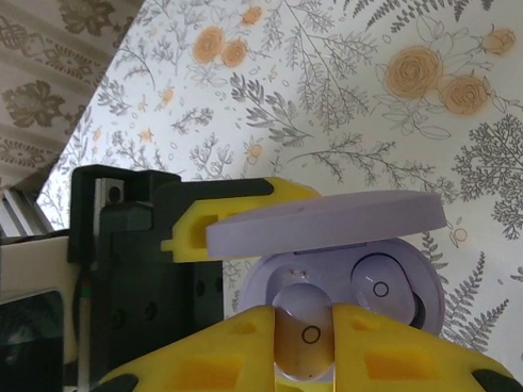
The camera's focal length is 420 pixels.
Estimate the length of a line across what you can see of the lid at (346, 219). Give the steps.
Actual span ~ 5.5 cm
Edge pixels: (207, 239), (441, 206)
Span in the image = sqrt((441 - 207)**2 + (239 - 206)**2) = 236 px
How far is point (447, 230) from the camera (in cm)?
25.6
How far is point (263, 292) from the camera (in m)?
0.120
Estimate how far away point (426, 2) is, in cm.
30.0
